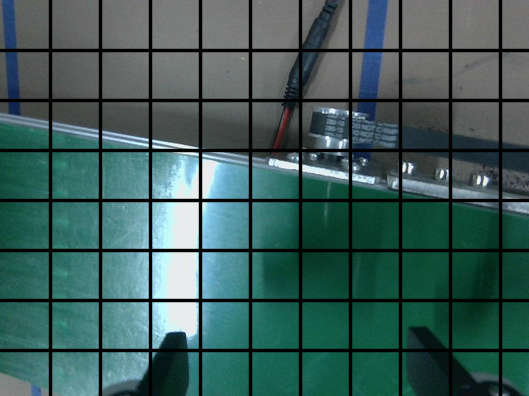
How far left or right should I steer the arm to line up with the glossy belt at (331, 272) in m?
right: 0.016

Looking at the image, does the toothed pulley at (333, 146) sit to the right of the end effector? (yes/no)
yes

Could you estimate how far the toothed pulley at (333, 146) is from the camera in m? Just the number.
0.182

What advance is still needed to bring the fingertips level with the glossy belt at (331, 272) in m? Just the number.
0.008

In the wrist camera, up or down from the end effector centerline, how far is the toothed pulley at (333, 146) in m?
up: 0.081

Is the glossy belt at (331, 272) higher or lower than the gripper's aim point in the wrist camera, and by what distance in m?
up: 0.026

